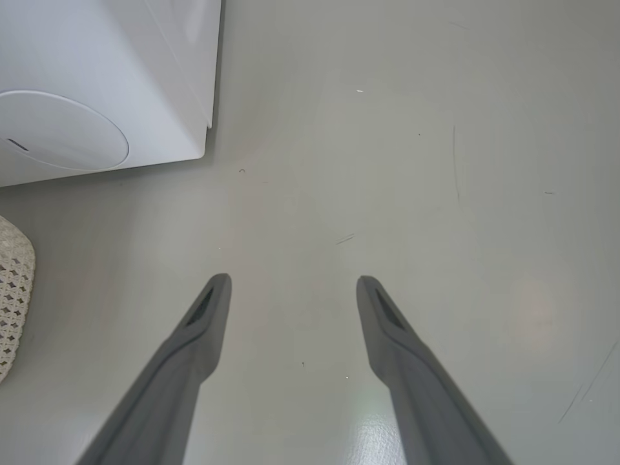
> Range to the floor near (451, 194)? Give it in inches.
Approximately 11.0 in.
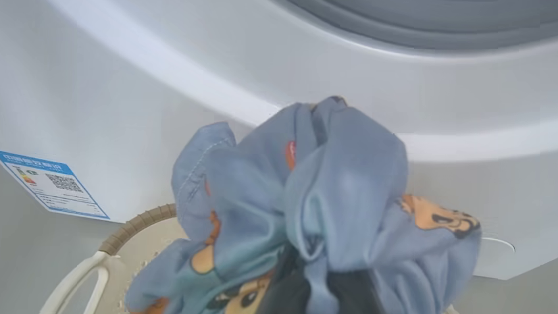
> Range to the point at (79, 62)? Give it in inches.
Approximately 8.2 in.
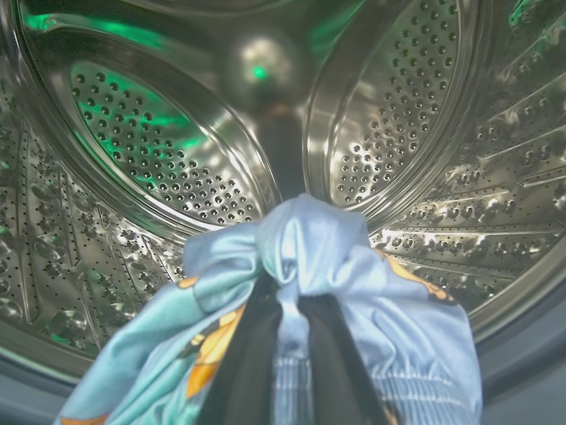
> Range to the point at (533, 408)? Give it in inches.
Approximately 4.5 in.
